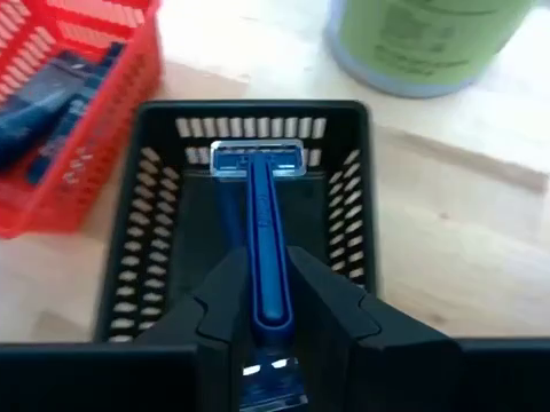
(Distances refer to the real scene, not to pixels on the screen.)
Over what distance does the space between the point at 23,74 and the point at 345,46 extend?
216 mm

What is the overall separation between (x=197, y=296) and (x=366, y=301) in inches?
1.27

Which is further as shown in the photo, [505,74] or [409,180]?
[505,74]

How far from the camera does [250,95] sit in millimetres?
244

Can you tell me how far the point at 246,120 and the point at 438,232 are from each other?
119mm

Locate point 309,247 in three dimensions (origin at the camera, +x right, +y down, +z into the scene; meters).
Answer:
(0.018, 0.022, 0.204)

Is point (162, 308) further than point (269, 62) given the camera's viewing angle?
No

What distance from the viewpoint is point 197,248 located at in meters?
0.205

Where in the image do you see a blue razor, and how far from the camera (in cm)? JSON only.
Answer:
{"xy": [260, 218], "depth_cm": 11.5}

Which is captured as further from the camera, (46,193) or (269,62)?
(269,62)

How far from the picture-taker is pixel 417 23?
7.30 inches

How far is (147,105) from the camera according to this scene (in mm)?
177

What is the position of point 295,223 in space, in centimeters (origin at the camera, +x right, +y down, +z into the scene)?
(1.0, 1.0, 20.9)

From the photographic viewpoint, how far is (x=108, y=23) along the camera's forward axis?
22.9cm

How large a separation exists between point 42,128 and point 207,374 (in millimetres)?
239

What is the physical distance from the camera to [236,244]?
0.649ft

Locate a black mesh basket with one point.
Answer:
(348, 229)

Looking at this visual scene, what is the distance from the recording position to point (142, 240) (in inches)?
6.85

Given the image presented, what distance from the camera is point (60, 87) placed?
23.3 cm
